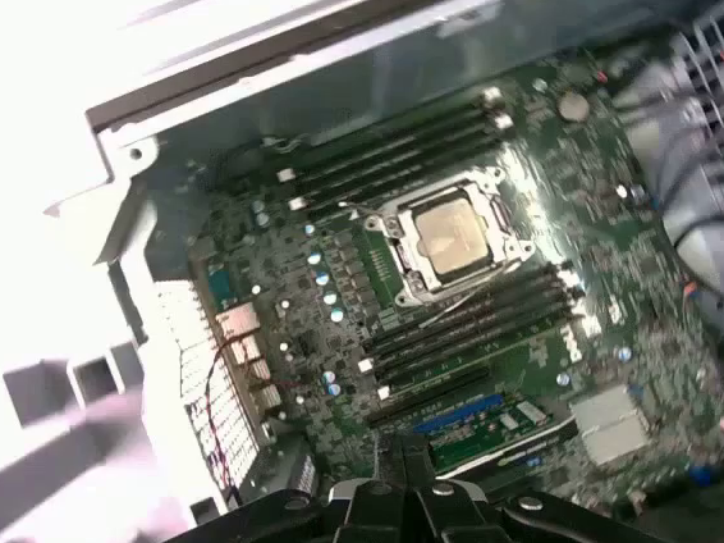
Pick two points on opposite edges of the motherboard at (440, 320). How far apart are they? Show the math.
Actual size ≈ 30.0 cm
Endpoints: (250, 386), (668, 242)
Size in pixels = √((668 - 250)² + (386 - 242)²) = 442 px
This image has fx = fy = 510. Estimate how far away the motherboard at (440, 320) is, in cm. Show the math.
Distance = focal length × actual size / size in pixels = 510 × 30.0 / 442 = 34.6 cm
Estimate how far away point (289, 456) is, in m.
0.306
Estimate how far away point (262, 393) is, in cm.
32.6
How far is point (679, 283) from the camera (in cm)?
34.9
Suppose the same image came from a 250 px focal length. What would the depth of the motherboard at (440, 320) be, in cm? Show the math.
Distance = focal length × actual size / size in pixels = 250 × 30.0 / 442 = 17.0 cm
